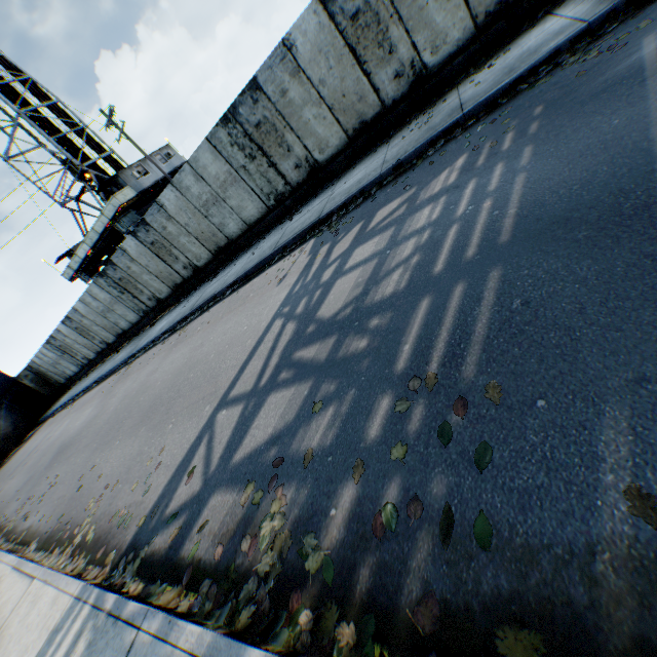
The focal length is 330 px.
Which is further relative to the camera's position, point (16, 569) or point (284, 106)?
point (284, 106)

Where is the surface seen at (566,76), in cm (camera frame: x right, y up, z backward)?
(341, 361, -471)

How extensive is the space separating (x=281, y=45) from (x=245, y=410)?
9.20 metres

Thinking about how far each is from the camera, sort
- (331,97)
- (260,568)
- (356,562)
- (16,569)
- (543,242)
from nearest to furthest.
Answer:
(356,562), (260,568), (543,242), (16,569), (331,97)

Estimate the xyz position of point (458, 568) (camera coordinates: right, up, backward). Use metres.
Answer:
(0.67, -1.23, -1.69)

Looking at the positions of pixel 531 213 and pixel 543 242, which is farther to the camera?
pixel 531 213

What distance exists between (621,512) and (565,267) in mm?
1740

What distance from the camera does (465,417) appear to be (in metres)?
2.22

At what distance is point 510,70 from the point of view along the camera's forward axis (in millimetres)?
5922

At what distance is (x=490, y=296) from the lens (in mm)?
2822

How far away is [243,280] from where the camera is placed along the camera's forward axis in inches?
406

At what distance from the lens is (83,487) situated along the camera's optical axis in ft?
22.9

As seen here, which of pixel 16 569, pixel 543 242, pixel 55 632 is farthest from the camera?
pixel 16 569

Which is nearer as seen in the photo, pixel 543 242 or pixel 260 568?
pixel 260 568

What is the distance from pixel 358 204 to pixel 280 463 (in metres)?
5.99

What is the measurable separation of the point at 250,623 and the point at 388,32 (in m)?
10.7

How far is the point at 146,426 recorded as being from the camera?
6.89m

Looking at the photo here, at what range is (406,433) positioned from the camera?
245cm

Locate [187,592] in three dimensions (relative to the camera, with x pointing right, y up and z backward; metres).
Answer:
(-1.23, -2.30, -2.86)

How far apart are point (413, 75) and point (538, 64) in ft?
12.1

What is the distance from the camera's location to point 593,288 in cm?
222

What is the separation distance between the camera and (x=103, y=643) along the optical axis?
9.30ft

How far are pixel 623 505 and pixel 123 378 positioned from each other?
50.2ft
